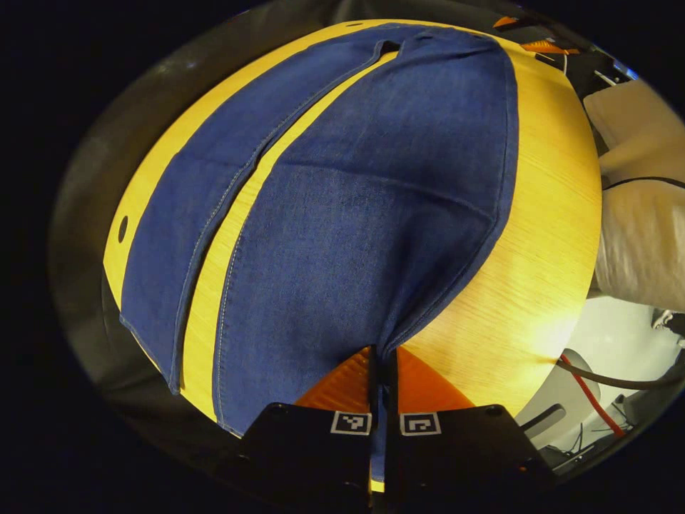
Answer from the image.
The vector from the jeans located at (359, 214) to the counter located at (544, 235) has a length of thirteen centimetres.
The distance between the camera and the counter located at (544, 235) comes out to eleven centimetres.
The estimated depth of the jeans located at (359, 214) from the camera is fourteen centimetres.
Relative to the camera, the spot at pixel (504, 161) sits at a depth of twelve centimetres.
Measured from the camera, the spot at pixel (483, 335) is eleven centimetres away.
